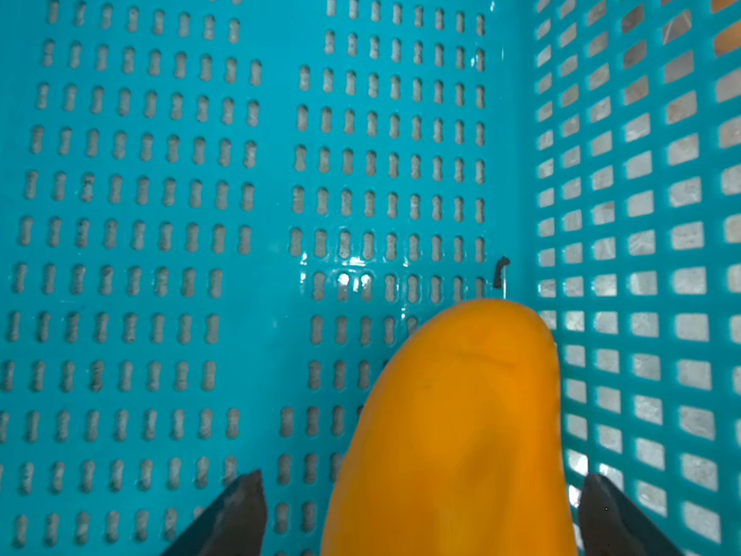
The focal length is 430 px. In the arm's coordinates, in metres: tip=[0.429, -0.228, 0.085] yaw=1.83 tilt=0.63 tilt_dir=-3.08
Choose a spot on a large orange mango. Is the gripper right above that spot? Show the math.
Large orange mango: pixel (448, 535)
Spot straight below the gripper: (416, 467)
Offset right in the picture ≈ 0.008 m
Offset up in the picture ≈ -0.013 m
Picture right, in the arm's axes = (cos(yaw), sin(yaw)) = (cos(1.83), sin(1.83)) = (-0.256, 0.967)
Picture up, in the arm's axes = (-sin(yaw), cos(yaw)) = (-0.967, -0.256)
Move = offset right × picture right + offset up × picture up = 0.008 × (-0.256, 0.967) + (-0.013) × (-0.967, -0.256) = (0.011, 0.011) m
Target = tip + move = (0.429, -0.228) + (0.011, 0.011) = (0.440, -0.217) m
Length of the move = √(0.011² + 0.011²) = 0.016 m
Lined up (within 0.02 m)? 0.016 < 0.02, so yes
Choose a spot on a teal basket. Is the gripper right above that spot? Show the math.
Teal basket: pixel (213, 103)
Spot straight below the gripper: (416, 467)
Offset right in the picture ≈ -0.071 m
Offset up in the picture ≈ 0.111 m
Picture right, in the arm's axes = (cos(yaw), sin(yaw)) = (cos(1.83), sin(1.83)) = (-0.256, 0.967)
Picture up, in the arm's axes = (-sin(yaw), cos(yaw)) = (-0.967, -0.256)
Move = offset right × picture right + offset up × picture up = -0.071 × (-0.256, 0.967) + 0.111 × (-0.967, -0.256) = (-0.089, -0.097) m
Target = tip + move = (0.429, -0.228) + (-0.089, -0.097) = (0.340, -0.325) m
Length of the move = √((-0.089)² + (-0.097)²) = 0.132 m
Lined up (within 0.02 m)? 0.132 ≥ 0.02, so no
